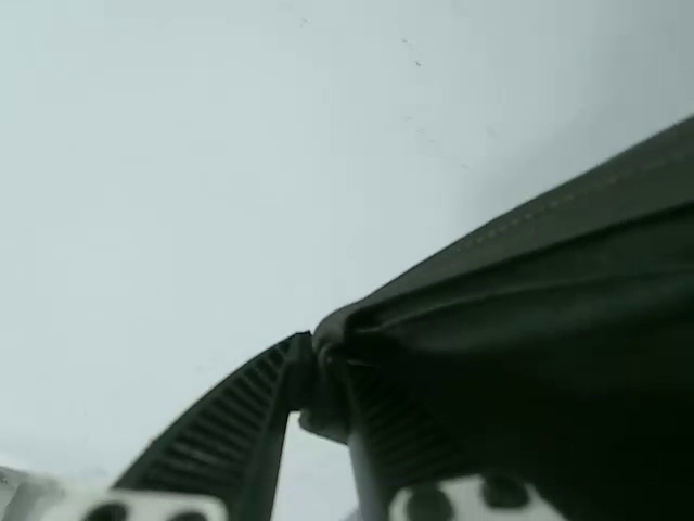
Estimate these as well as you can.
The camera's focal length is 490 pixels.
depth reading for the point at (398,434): 9 cm
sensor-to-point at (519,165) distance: 28 cm
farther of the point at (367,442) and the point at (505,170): the point at (505,170)
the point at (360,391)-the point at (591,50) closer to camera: the point at (360,391)
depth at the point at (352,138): 29 cm
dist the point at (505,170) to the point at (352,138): 9 cm
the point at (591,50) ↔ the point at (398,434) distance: 25 cm
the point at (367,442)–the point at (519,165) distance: 23 cm
